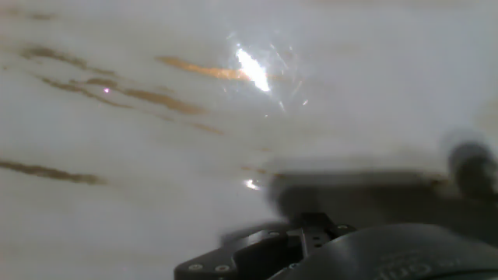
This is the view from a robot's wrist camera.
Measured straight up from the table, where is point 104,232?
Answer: about 0.0 in
